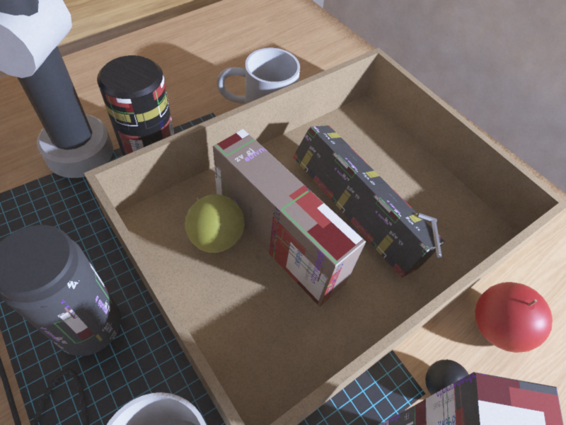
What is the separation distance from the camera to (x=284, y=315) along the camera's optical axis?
1.454ft

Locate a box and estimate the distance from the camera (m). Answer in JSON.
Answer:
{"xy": [286, 217], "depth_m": 0.397}

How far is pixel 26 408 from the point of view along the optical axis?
0.382 meters

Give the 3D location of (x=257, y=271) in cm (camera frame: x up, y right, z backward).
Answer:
(-6.3, -2.8, -46.8)

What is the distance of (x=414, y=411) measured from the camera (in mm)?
303

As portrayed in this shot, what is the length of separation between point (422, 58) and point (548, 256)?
440 mm

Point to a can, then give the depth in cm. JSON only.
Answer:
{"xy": [136, 101], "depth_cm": 44.0}

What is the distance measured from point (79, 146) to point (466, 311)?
0.466 m

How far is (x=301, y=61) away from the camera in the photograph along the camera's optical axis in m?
0.672

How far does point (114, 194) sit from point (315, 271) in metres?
0.232

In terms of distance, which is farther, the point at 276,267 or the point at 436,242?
the point at 276,267

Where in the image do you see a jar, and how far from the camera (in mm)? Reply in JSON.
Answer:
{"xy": [57, 290], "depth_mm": 306}

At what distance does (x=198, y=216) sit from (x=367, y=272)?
7.55 inches

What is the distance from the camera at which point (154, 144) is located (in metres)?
0.461

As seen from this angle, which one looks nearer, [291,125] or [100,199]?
[100,199]

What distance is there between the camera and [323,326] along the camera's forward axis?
0.440 meters

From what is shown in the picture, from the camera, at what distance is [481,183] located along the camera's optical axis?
53.3cm

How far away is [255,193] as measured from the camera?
0.420 metres

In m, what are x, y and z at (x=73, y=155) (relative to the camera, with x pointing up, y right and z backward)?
(0.064, -0.237, -0.495)

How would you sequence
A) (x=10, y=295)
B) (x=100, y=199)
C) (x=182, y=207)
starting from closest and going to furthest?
(x=10, y=295), (x=100, y=199), (x=182, y=207)
